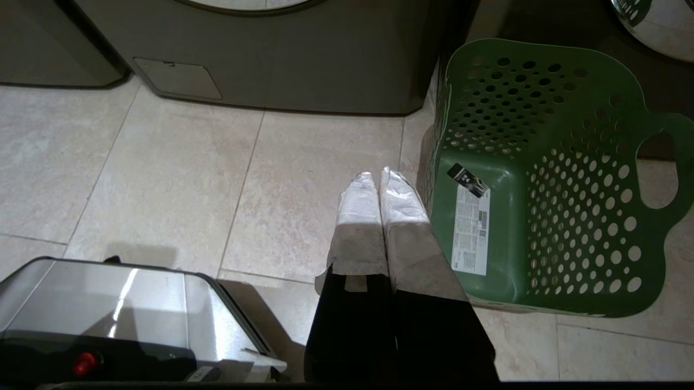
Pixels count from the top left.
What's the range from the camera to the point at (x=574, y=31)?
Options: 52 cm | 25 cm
52 cm
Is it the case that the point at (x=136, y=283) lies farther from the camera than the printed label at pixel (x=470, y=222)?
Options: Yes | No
No
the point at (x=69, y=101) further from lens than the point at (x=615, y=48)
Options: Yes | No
Yes
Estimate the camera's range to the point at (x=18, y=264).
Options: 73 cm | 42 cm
73 cm
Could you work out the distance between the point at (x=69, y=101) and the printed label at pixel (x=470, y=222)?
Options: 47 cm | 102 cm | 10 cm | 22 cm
102 cm
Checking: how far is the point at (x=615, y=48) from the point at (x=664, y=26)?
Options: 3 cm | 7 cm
7 cm
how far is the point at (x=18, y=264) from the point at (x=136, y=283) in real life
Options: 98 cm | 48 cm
48 cm
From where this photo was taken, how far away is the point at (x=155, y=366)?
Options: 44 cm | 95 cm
44 cm
